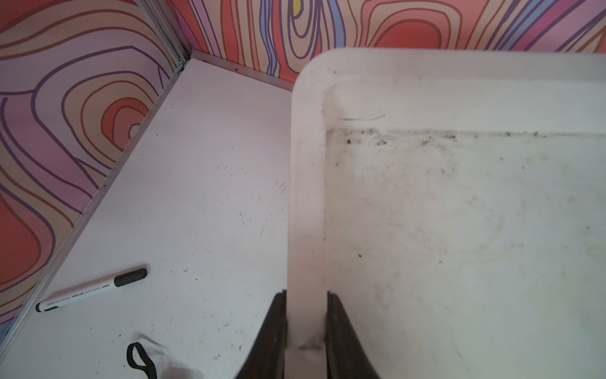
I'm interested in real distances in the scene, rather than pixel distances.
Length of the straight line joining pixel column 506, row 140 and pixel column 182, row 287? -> 15.7 inches
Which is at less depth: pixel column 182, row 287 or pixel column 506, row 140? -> Pixel column 506, row 140
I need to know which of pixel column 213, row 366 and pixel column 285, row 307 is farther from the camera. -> Pixel column 213, row 366
